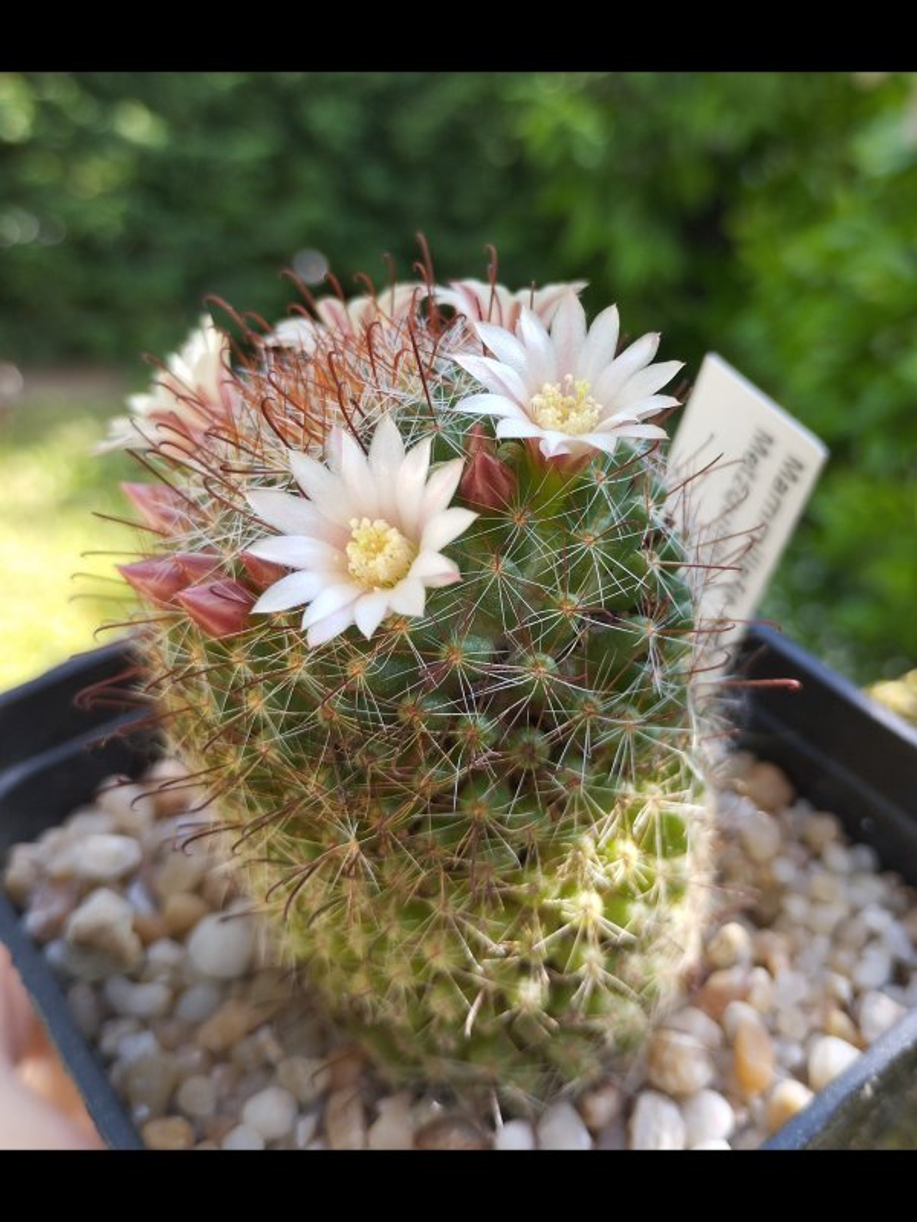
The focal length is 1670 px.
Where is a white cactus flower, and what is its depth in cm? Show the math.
Position in the image: (359, 532)
Edge pixels: (259, 611), (460, 459)
Size in pixels = sqrt((460 - 259)**2 + (611 - 459)**2) = 252 px
True size ~ 2.2 cm
Distance from the camera = focal length * true size / size in pixels = 1670 * 2.2 / 252 = 14.6 cm
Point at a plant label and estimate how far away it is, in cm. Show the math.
Position in the image: (738, 488)
Edge pixels: (732, 640), (738, 375)
Size in pixels = sqrt((738 - 732)**2 + (640 - 375)**2) = 265 px
True size ~ 3.1 cm
Distance from the camera = focal length * true size / size in pixels = 1670 * 3.1 / 265 = 19.5 cm
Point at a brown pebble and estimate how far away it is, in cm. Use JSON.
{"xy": [754, 1057], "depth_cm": 18.1}
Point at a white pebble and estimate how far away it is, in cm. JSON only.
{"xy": [106, 927], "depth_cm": 19.0}
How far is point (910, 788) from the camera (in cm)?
20.0
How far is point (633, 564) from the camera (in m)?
0.15
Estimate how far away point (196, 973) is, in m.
0.20
